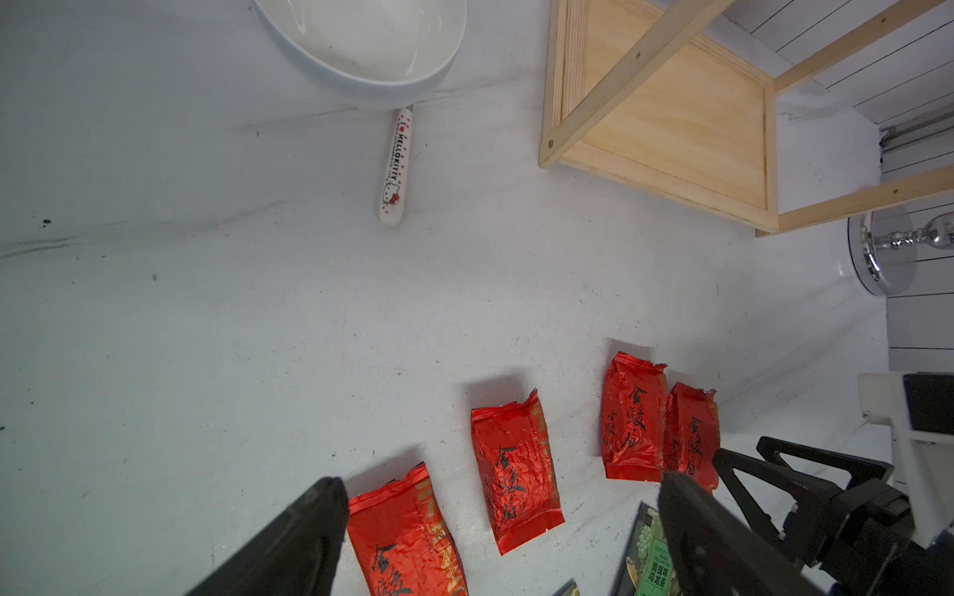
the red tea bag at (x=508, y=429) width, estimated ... 5 cm
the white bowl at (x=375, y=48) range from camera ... 24 cm
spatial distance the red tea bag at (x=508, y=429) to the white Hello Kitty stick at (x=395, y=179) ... 18 cm
